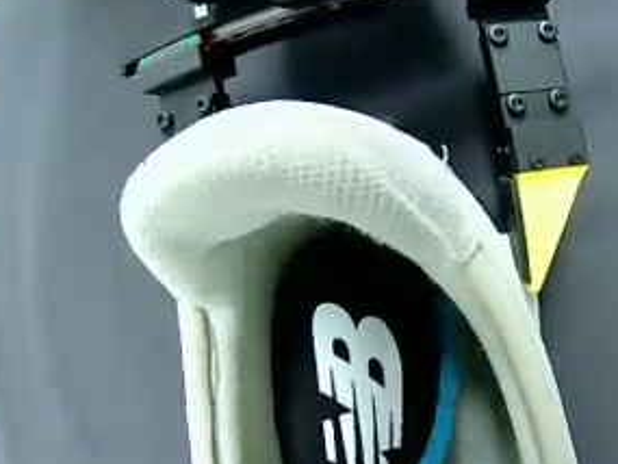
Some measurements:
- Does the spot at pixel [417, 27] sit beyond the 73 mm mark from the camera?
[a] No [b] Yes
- [b]
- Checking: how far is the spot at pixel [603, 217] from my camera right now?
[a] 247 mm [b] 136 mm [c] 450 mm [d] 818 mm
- [b]
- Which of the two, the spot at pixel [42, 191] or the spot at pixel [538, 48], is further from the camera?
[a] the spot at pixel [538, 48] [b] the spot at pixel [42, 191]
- [b]
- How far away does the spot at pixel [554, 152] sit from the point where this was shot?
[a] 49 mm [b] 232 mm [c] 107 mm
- [c]
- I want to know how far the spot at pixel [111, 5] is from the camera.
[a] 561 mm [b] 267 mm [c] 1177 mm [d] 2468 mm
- [b]
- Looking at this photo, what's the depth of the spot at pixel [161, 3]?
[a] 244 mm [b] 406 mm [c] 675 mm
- [a]
